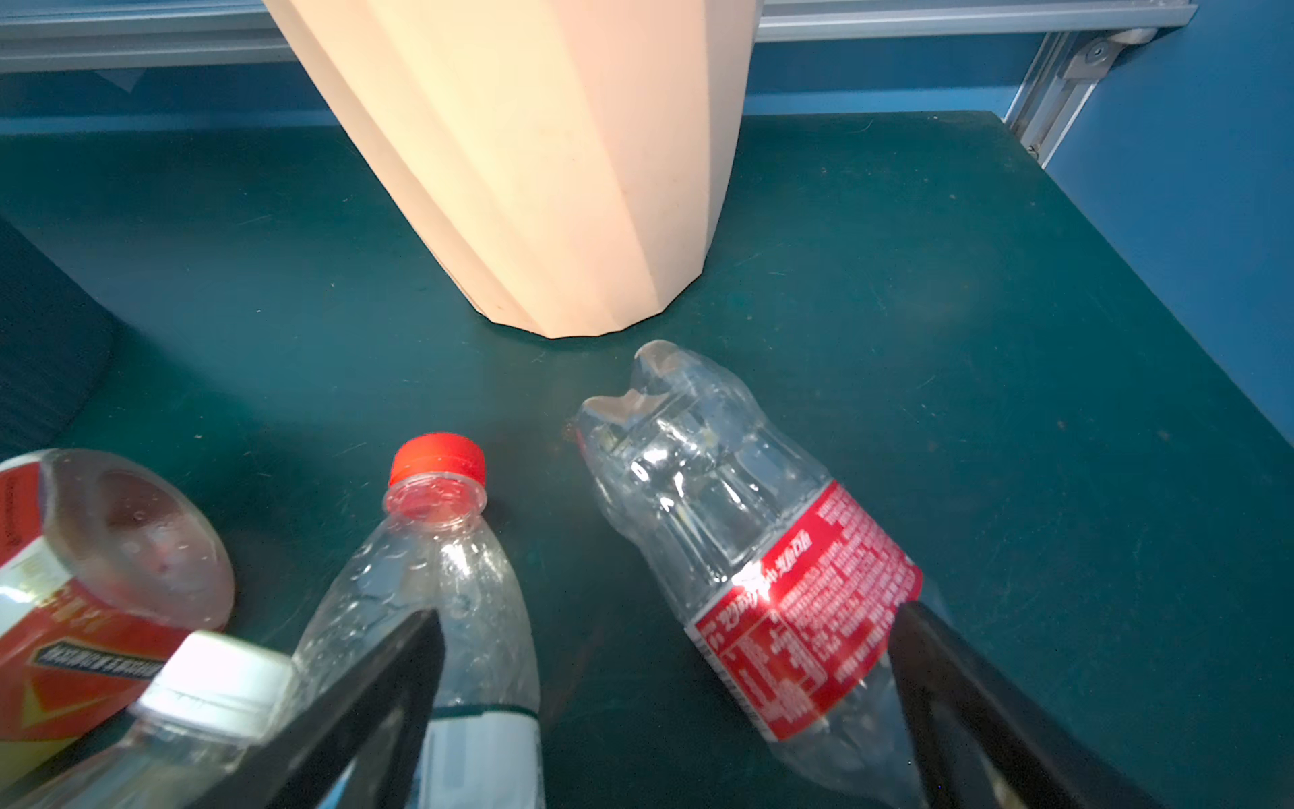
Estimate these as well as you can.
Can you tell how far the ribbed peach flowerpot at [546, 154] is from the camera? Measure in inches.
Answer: Seen from the camera, the ribbed peach flowerpot at [546, 154] lies at a depth of 5.7 in.
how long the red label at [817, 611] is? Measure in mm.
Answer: The physical length of the red label at [817, 611] comes to roughly 55 mm.
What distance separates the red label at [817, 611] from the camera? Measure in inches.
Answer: The camera sees the red label at [817, 611] at a depth of 4.1 in.
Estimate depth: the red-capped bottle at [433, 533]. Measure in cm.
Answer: In this image, the depth of the red-capped bottle at [433, 533] is roughly 13.5 cm.
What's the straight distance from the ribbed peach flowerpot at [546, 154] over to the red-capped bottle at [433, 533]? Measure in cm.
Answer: The ribbed peach flowerpot at [546, 154] and the red-capped bottle at [433, 533] sit about 11.6 cm from each other.
